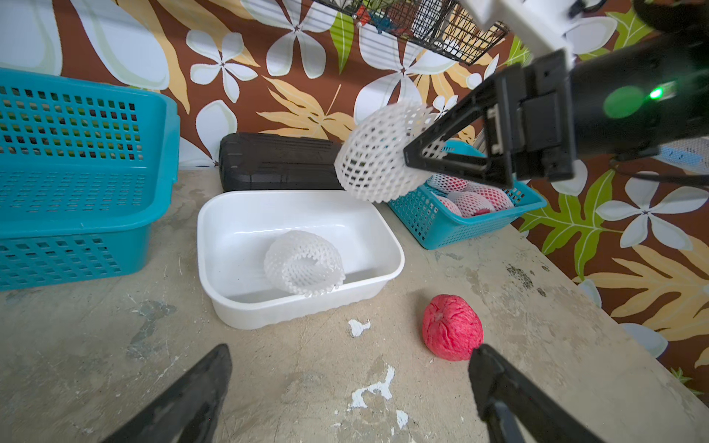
Robot, how far forward along the gripper's axis is the white rectangular plastic tub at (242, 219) from your fingertips? Tell me briefly.
Answer:
Roughly 243 mm.
Along the tool's pointing axis, how far past the tip is the black case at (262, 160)? Answer in a sentence.
Answer:
I'd say 321 mm.
left or right of the jaws: the black case
Tell me briefly.
Answer:
Left, as far as I can tell.
The white rectangular plastic tub sits on which side of the fingers, left or right? Answer in a sentence.
Answer:
I'm going with left.
